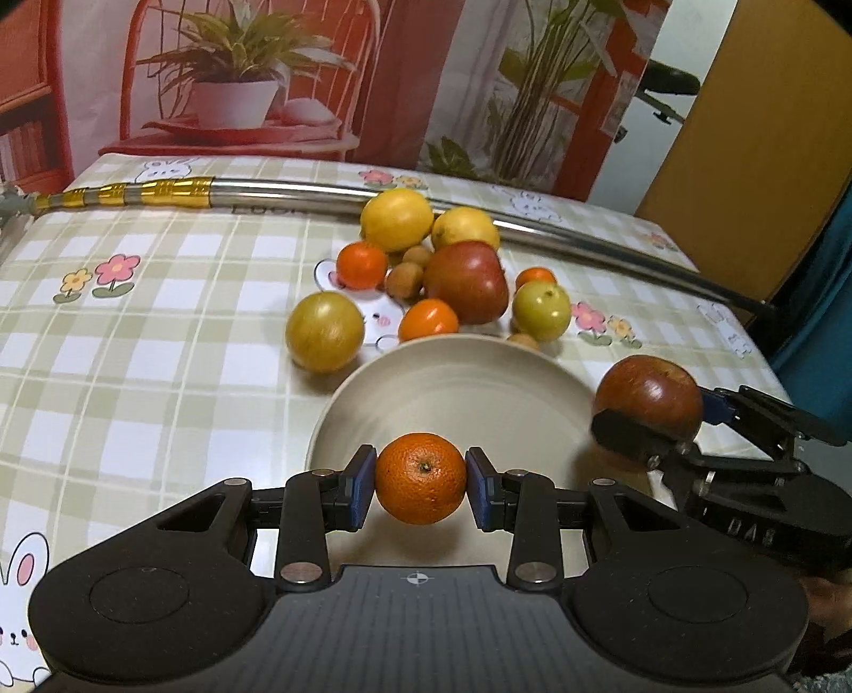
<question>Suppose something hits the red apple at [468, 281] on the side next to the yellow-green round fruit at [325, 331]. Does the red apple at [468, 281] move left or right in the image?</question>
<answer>Right.</answer>
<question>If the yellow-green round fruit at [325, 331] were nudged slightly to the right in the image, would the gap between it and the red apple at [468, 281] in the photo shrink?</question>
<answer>Yes.</answer>
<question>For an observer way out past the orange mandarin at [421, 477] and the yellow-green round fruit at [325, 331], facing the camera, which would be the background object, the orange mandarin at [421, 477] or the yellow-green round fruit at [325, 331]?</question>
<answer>The orange mandarin.</answer>
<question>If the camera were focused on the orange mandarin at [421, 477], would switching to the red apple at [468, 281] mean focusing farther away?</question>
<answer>Yes.</answer>
